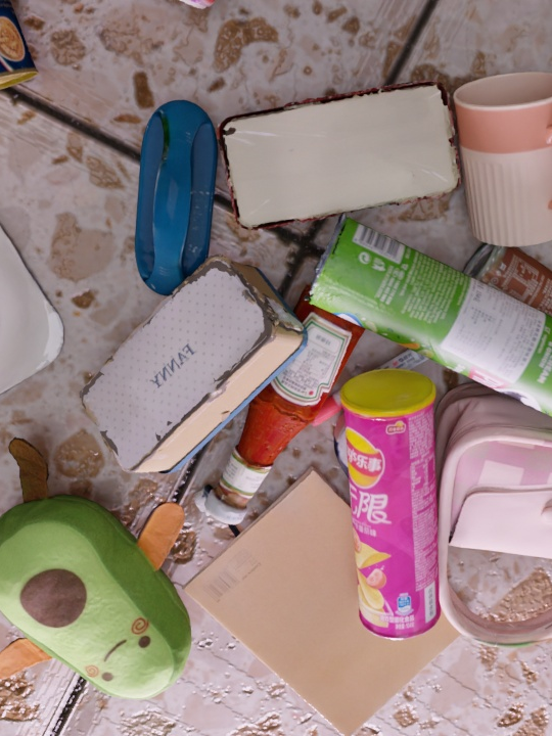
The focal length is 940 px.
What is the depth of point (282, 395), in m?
0.71
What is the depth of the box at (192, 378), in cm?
70.5
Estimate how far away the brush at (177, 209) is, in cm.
68.5
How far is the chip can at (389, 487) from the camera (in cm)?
73.7
